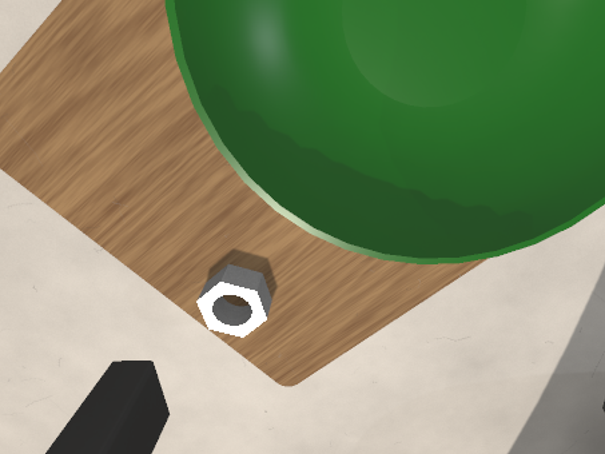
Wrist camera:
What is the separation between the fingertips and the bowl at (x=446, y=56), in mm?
around 156 millimetres

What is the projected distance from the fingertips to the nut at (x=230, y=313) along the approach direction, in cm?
around 14.1 centimetres

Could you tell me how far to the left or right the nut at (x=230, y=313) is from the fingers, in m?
left by 0.082 metres

